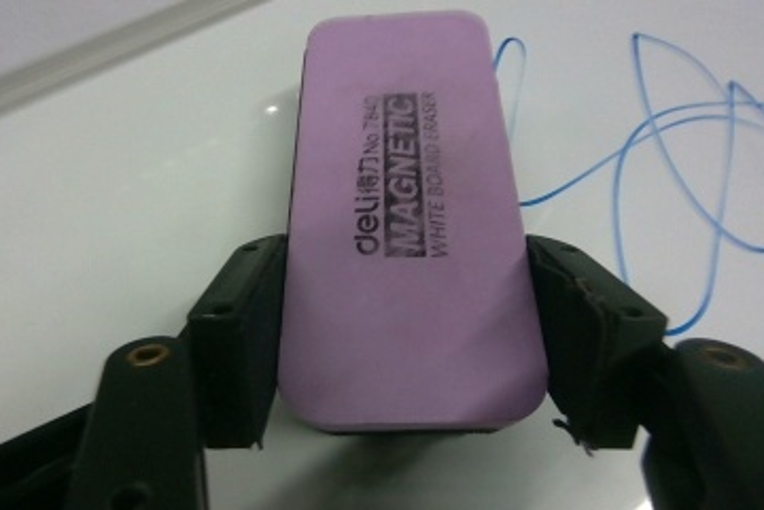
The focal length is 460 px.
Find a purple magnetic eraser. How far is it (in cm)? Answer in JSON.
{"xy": [412, 355], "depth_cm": 8.1}
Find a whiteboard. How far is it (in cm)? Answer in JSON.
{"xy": [90, 200], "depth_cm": 14.3}
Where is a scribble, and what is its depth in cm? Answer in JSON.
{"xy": [737, 103], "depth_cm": 16.2}
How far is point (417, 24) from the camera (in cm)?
11.5
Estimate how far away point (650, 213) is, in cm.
14.2
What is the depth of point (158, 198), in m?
0.14
